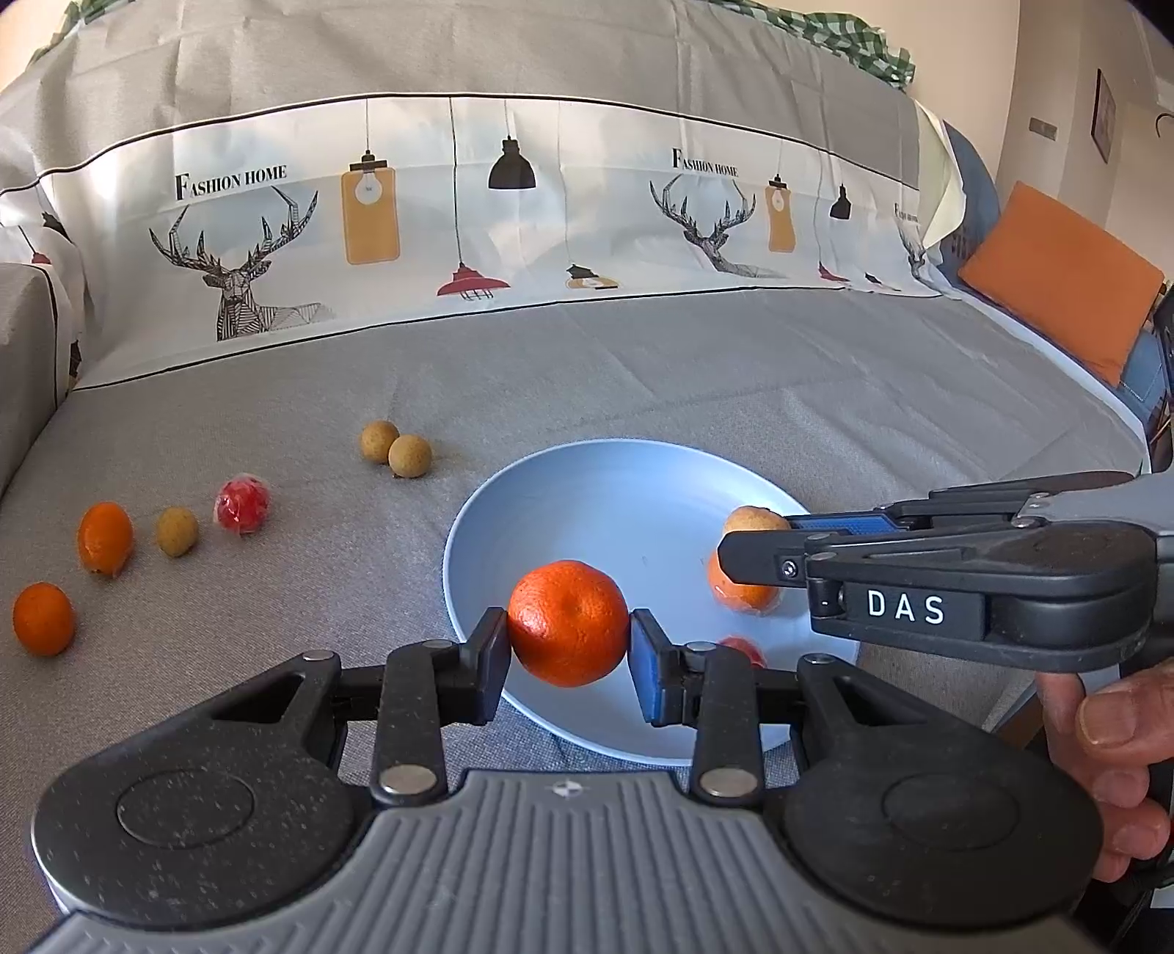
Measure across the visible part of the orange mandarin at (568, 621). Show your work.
Real size: about 3.5 cm
Edge pixels: (565, 560), (572, 688)
Size in the image = sqrt((572 - 565)^2 + (688 - 560)^2) = 128 px
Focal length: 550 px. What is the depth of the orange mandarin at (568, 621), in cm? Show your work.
Distance = focal length * real size / size in the image = 550 * 3.5 / 128 = 15.0 cm
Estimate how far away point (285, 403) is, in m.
0.37
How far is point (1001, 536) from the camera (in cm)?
9.5
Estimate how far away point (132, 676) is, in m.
0.18
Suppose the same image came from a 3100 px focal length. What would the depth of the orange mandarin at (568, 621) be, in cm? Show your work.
Distance = focal length * real size / size in the image = 3100 * 3.5 / 128 = 84.8 cm
